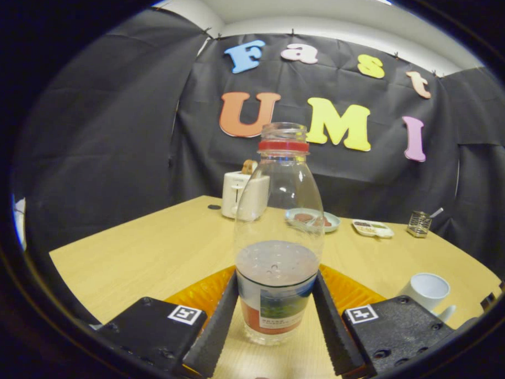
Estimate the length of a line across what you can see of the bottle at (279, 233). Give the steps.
Actual size: about 5.6 cm
Opposite edges: (235, 232), (323, 235)
Size in the image = sqrt((323 - 235)^2 + (235 - 232)^2) = 88 px
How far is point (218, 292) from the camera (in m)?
0.10
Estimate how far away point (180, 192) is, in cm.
90.9
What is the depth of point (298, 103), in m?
0.80
